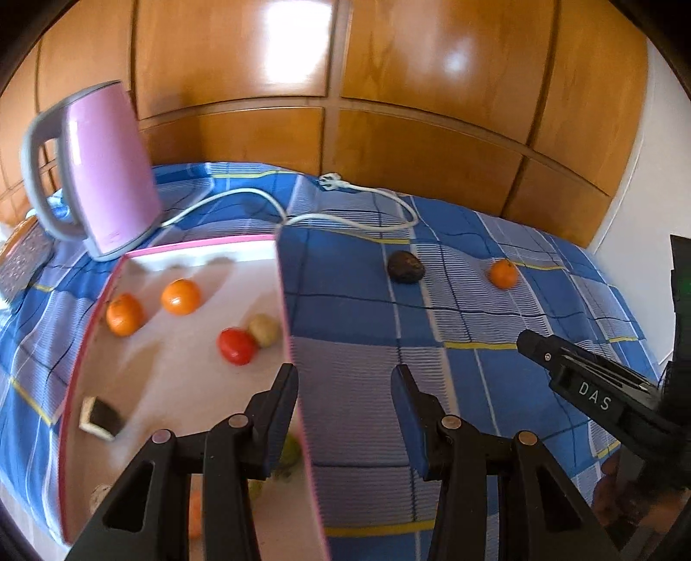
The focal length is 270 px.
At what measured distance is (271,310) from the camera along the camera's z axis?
0.759 ft

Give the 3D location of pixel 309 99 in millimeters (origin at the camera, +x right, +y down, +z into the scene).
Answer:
(-54, -327, 339)

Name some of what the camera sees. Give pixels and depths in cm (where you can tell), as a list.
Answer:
- glossy red tomato [236, 346]: 18.0 cm
- green fruit [290, 451]: 13.1 cm
- wooden panelled wall [432, 86]: 31.0 cm
- grey handle [62, 228]
- pink-rimmed tray [194, 388]: 17.1 cm

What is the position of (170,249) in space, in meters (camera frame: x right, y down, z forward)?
(-0.188, -0.056, 0.242)

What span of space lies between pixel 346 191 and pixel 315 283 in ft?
0.750

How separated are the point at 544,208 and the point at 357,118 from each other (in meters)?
0.460

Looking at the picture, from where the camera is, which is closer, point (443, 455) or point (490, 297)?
point (443, 455)

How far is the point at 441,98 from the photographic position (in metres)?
0.323

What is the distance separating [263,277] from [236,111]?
320 millimetres

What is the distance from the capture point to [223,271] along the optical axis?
0.852ft

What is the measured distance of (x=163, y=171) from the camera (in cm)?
36.9

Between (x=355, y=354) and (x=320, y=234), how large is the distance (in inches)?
6.34

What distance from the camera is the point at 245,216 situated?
314mm

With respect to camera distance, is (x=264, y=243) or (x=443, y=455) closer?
(x=443, y=455)

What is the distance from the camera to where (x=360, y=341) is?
22.8 cm

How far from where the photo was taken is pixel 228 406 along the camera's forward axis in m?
0.167

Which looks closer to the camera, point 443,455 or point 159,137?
point 443,455

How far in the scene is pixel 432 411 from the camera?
82 millimetres
